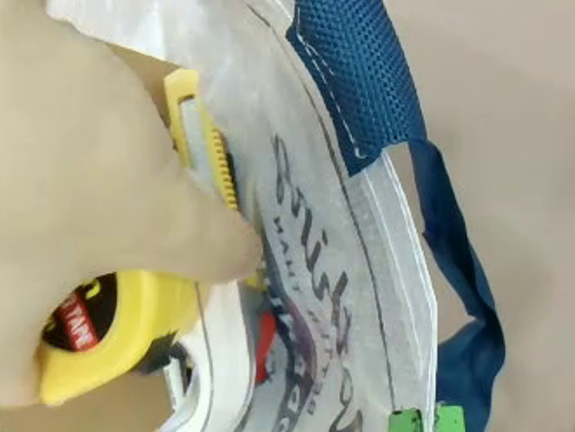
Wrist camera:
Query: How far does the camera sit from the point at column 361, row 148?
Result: 14.5 cm
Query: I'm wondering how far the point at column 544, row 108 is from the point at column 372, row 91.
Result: 25.7 cm
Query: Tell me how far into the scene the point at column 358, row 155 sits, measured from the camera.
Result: 14.6 cm
